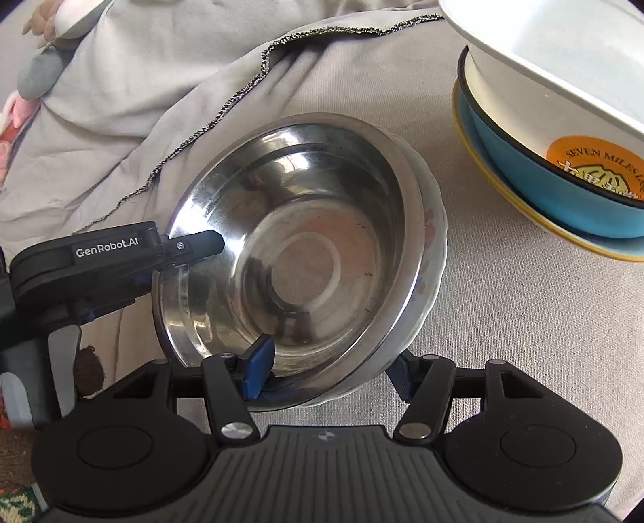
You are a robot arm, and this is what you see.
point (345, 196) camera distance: 16.6 cm
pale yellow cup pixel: Not in this picture
